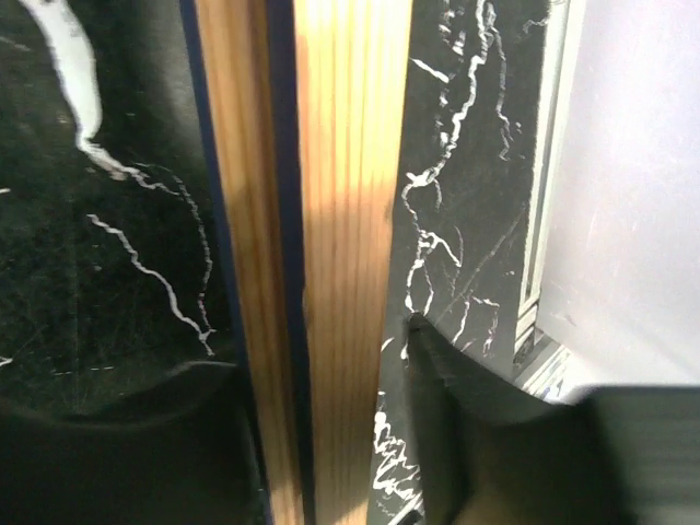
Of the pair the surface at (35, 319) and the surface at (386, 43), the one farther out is the surface at (35, 319).
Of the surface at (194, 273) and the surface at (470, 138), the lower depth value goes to the surface at (194, 273).
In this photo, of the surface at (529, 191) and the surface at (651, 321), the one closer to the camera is the surface at (529, 191).
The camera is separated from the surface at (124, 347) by 4.7 inches.
